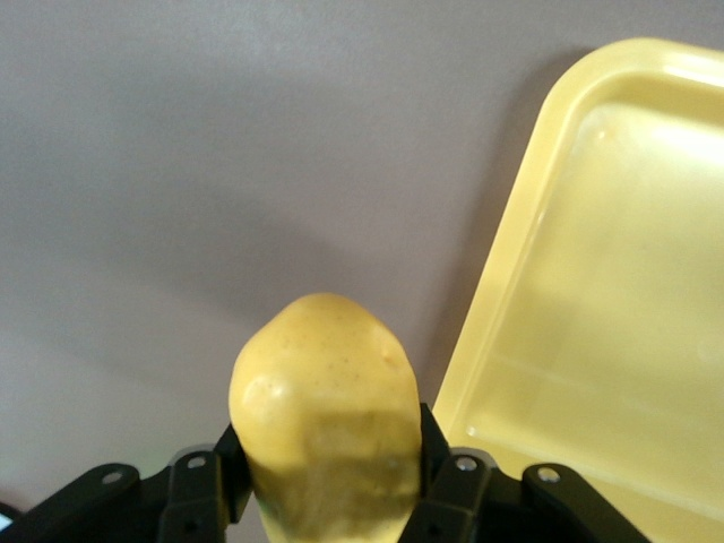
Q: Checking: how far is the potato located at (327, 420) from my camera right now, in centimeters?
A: Its depth is about 11.3 centimeters.
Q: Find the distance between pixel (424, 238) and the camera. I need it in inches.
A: Its depth is about 10.0 inches.
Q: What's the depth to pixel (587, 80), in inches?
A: 7.8 inches, roughly.
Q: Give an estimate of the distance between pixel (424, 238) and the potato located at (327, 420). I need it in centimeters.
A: It's about 16.0 centimeters.
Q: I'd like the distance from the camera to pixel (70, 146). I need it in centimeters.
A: Looks like 29.2 centimeters.
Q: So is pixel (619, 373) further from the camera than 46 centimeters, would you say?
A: no
